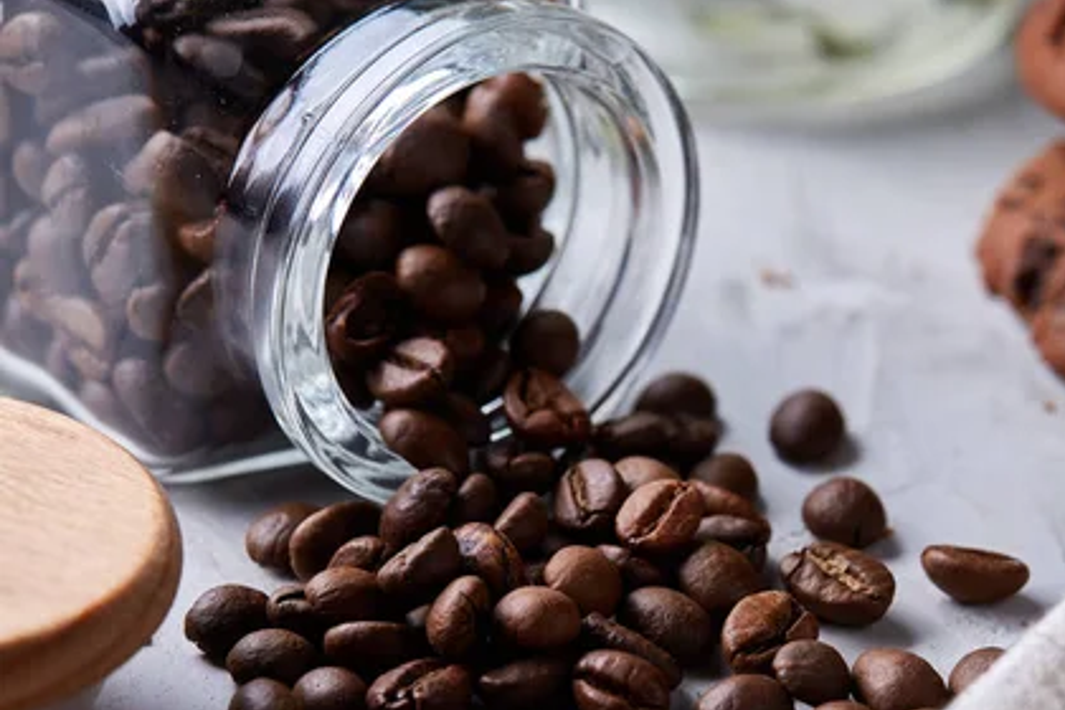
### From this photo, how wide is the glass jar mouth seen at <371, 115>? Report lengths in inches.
2.0

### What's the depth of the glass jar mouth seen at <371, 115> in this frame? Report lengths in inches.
12.3

